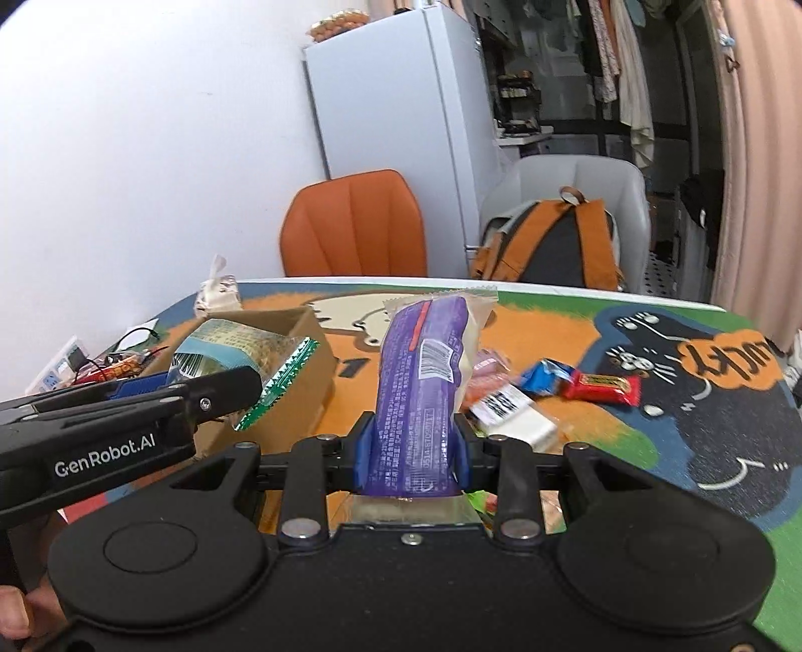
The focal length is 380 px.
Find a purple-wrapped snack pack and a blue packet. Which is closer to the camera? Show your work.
Purple-wrapped snack pack: pixel (430, 347), depth ≈ 14.6 cm
Blue packet: pixel (541, 381), depth ≈ 32.9 cm
Depths: 14.6 < 32.9
Answer: purple-wrapped snack pack
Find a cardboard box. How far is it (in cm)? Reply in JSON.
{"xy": [293, 417], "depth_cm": 30.4}
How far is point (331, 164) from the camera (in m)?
1.250
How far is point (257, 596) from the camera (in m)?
0.040
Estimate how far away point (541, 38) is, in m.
2.407
